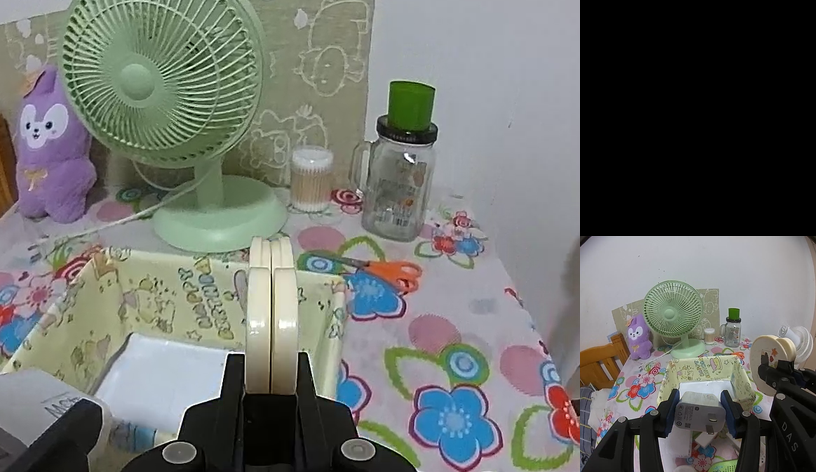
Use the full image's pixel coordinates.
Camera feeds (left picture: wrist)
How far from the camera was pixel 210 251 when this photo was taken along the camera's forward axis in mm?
498

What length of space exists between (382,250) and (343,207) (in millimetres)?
105

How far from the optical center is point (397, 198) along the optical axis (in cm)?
49.4

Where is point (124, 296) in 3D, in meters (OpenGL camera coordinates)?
(-0.141, -0.051, -0.345)

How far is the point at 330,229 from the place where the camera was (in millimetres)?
543

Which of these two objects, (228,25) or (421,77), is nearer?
(228,25)

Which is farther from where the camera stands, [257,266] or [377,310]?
[377,310]

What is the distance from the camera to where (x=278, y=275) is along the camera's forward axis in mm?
97

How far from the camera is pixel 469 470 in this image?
0.269 m

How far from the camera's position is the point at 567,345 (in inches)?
33.32

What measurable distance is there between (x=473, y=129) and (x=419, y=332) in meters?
0.358

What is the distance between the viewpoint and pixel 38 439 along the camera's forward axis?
9.7 cm

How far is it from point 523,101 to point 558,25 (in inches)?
5.39

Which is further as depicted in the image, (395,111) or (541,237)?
(541,237)

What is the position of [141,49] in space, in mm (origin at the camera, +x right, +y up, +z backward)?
(-127, 164, -337)

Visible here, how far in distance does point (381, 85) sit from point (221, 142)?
0.905 ft

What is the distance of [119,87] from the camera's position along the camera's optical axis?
0.359 m
